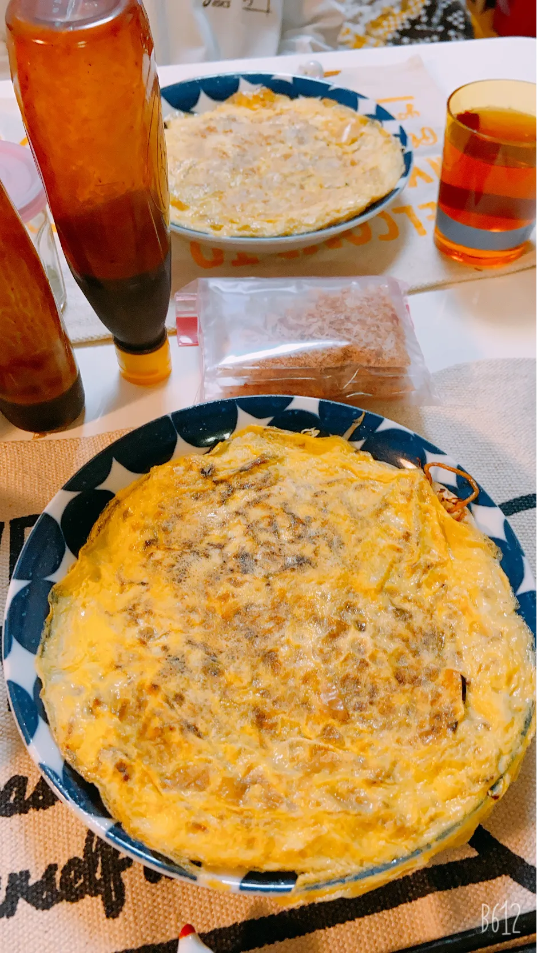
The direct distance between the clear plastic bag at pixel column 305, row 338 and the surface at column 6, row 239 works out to 0.204 m.
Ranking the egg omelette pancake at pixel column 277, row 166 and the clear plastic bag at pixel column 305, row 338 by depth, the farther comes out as the egg omelette pancake.
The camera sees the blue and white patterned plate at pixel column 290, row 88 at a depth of 0.757 m.
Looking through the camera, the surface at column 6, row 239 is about 0.476 m away.
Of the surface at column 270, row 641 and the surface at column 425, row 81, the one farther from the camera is the surface at column 425, row 81.
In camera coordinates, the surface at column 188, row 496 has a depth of 0.504 m.
